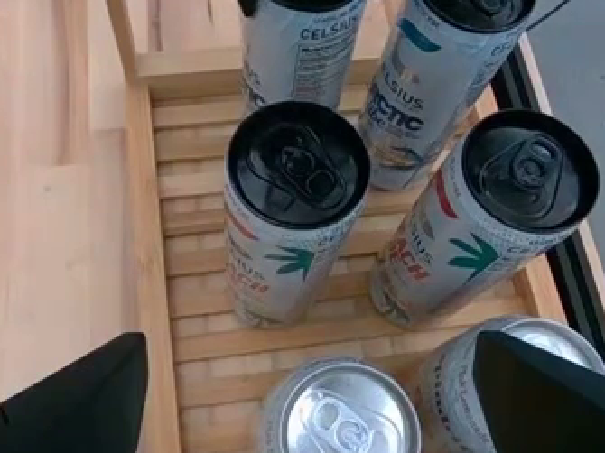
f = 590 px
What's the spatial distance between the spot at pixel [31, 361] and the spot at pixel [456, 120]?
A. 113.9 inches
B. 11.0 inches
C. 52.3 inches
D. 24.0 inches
B. 11.0 inches
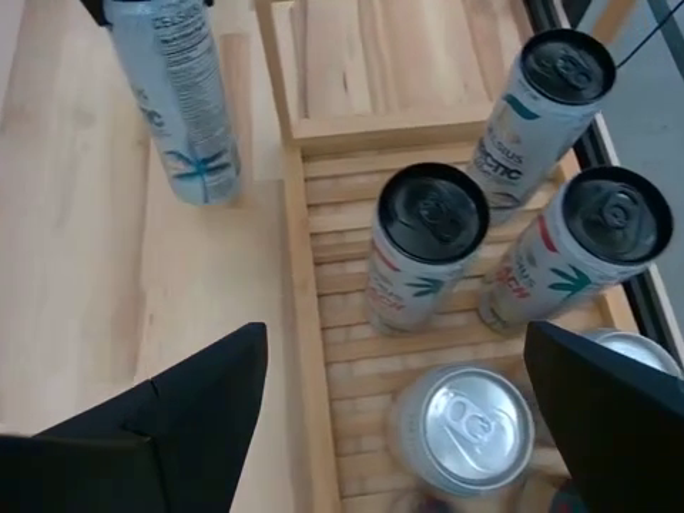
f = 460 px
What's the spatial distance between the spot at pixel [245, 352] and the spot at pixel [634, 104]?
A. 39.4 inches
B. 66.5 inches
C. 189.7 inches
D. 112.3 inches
B. 66.5 inches
